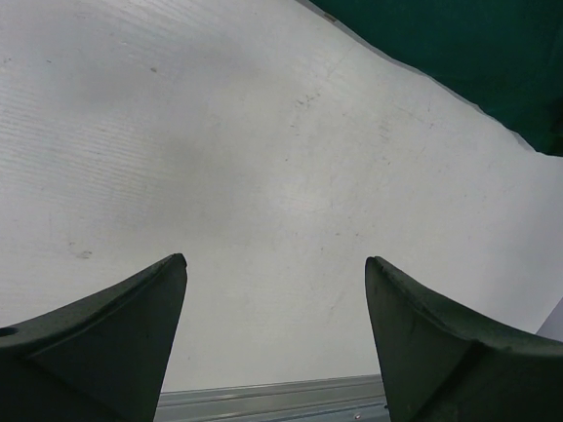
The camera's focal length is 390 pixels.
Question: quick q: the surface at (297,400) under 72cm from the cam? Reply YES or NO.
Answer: YES.

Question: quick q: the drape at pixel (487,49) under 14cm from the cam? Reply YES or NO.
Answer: NO.

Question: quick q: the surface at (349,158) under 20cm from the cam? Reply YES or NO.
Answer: NO.

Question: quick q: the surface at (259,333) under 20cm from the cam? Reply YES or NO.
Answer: NO.

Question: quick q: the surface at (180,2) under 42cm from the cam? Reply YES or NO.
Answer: YES.

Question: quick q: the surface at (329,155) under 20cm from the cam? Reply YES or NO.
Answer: NO.

